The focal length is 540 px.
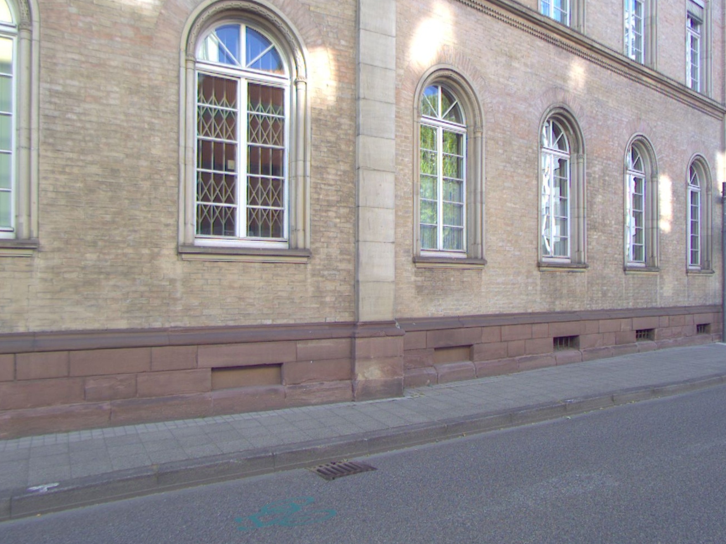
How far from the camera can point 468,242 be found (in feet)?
28.8

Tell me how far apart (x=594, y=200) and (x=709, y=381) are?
3797 millimetres

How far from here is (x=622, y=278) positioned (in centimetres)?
1156

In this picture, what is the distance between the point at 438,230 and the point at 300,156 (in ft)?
9.23

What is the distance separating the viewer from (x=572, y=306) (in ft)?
34.2

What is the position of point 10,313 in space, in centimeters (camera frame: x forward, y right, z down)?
(517, -336, 38)

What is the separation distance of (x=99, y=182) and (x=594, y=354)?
9111 mm

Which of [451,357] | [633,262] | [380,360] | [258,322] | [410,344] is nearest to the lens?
[258,322]

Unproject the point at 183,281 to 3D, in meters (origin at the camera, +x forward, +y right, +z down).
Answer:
(5.95, -1.95, 0.09)

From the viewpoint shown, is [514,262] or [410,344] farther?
[514,262]

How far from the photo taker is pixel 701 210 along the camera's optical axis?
46.8 feet

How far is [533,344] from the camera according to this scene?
9.58 meters

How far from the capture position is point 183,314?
597 centimetres

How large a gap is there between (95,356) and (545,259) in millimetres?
7489

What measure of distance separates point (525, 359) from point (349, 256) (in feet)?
13.5

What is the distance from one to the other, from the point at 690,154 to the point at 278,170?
38.3 ft

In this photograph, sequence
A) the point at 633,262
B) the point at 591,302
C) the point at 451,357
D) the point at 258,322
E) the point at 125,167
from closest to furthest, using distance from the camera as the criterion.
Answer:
the point at 125,167, the point at 258,322, the point at 451,357, the point at 591,302, the point at 633,262

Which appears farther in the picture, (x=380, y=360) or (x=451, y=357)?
(x=451, y=357)

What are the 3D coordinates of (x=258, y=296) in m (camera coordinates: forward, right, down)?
(6.37, -1.23, 0.27)

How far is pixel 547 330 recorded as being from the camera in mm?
9765

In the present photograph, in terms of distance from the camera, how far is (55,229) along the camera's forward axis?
5.39 meters

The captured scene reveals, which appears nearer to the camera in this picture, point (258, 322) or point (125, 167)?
point (125, 167)

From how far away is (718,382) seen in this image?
8825 millimetres
